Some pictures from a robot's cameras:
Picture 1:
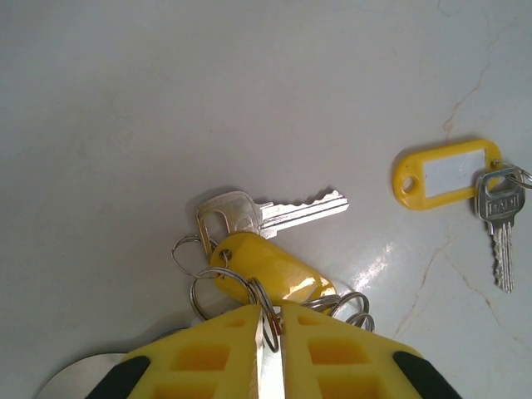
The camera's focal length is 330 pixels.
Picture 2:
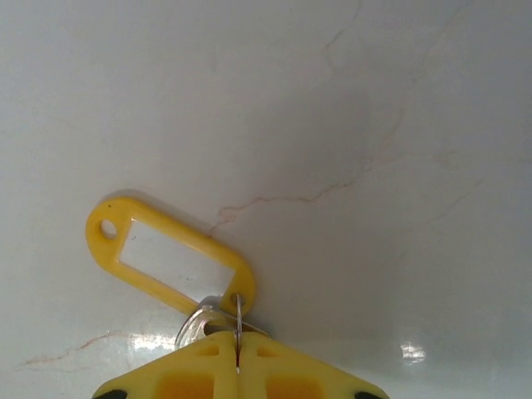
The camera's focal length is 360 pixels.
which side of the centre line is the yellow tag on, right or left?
left

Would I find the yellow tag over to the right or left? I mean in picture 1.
right

